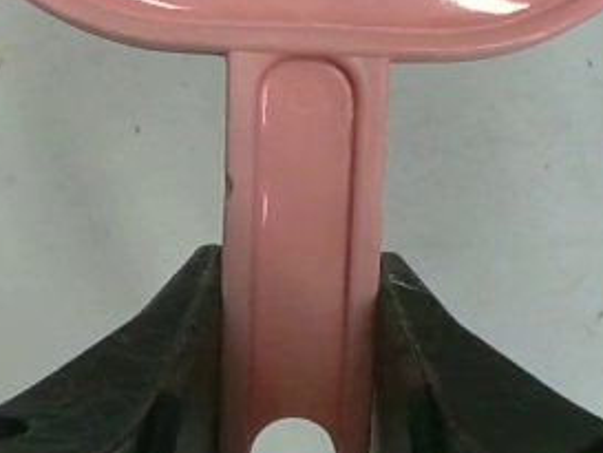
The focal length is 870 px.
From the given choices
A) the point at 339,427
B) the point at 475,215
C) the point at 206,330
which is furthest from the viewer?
the point at 475,215

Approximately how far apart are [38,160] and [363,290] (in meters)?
0.252

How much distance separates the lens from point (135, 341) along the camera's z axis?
101mm

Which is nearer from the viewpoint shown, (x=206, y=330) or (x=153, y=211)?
(x=206, y=330)

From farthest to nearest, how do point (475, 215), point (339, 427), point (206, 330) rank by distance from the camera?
point (475, 215) > point (339, 427) > point (206, 330)

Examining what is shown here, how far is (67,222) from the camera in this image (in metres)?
0.357

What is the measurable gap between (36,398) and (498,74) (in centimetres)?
34.4

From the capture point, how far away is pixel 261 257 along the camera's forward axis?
0.124 meters

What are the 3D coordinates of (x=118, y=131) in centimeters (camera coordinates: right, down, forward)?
(-7.5, -3.9, 35.4)

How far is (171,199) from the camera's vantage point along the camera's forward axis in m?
0.367

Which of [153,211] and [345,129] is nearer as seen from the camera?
[345,129]

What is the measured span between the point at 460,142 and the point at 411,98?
0.033 m

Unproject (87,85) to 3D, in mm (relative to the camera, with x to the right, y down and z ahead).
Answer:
(-86, -57, 346)

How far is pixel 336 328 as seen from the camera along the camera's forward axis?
0.414ft

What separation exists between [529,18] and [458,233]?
0.966 ft

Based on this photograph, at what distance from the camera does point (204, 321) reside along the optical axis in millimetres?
110

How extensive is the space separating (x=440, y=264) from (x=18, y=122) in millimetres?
199

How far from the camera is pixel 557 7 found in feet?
0.398

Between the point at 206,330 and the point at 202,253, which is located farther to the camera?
the point at 202,253

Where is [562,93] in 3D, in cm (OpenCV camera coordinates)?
(12.4, -6.3, 40.8)

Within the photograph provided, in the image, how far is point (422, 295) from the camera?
12.0 centimetres

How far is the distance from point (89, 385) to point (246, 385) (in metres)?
0.041

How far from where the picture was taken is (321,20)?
119 millimetres
